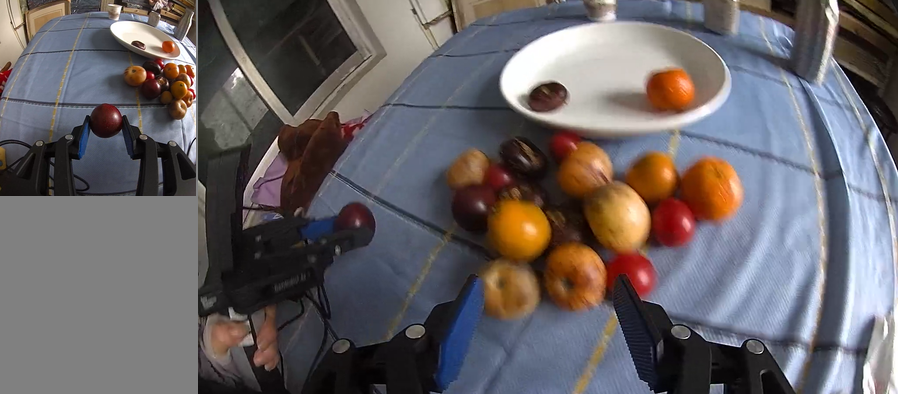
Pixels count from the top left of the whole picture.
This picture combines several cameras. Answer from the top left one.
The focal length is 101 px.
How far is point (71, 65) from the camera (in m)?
0.226
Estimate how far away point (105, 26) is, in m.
0.356
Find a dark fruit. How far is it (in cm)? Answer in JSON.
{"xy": [138, 45], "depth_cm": 23.8}
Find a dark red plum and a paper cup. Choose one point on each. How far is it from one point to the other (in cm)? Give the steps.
Dark red plum: pixel (106, 120), depth ≈ 10.2 cm
Paper cup: pixel (114, 11), depth ≈ 36.8 cm
Offset in the image plane ≈ 43.0 cm
Depth offset = 36.8 - 10.2 = 26.6 cm
Distance = sqrt(offset in the image plane^2 + depth offset^2) = sqrt(43.0^2 + 26.6^2) = 50.6 cm
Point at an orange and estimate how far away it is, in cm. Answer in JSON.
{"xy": [168, 46], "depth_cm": 24.8}
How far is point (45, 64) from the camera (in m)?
0.226
